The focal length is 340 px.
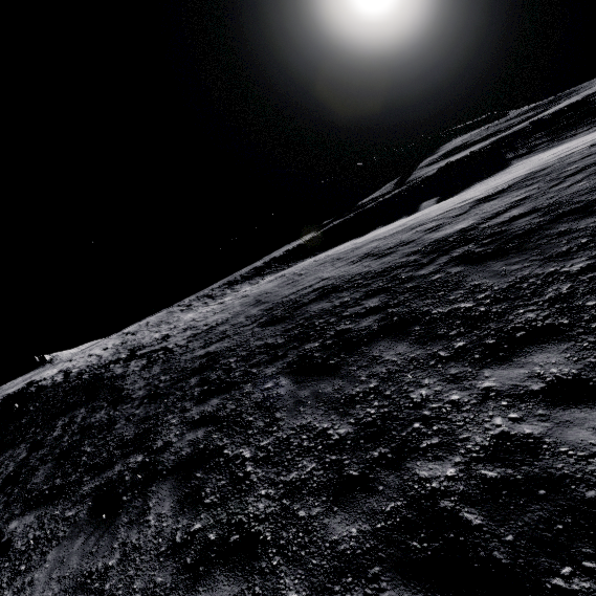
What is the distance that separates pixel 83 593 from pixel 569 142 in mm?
26996

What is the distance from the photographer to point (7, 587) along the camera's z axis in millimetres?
4872

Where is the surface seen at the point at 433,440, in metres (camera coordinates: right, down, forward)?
(1.38, 1.46, 3.43)

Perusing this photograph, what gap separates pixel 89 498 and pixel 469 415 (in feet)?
21.8

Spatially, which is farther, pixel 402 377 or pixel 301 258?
pixel 301 258

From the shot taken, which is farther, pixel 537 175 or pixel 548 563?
pixel 537 175

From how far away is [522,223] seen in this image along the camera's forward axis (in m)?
7.27

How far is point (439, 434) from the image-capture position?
3.46m

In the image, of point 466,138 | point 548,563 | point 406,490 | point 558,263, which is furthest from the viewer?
point 466,138

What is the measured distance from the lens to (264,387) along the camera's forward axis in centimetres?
651

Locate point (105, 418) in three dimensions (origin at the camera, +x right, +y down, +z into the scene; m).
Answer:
(-5.77, 3.61, 9.88)

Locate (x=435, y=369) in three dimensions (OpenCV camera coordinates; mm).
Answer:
(1802, 947, 4434)

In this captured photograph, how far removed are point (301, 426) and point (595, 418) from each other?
128 inches

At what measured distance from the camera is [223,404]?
22.0 ft

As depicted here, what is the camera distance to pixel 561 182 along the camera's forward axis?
8504mm

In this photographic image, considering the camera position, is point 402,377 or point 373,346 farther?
point 373,346

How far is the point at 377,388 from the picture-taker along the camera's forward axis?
4702 millimetres

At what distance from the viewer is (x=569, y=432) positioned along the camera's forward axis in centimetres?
281

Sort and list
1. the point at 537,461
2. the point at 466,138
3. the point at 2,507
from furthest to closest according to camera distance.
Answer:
the point at 466,138, the point at 2,507, the point at 537,461

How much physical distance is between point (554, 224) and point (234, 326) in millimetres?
9758

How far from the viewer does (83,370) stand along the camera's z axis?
724 inches

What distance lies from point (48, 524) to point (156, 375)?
5533 millimetres

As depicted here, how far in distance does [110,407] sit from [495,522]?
11.2 m
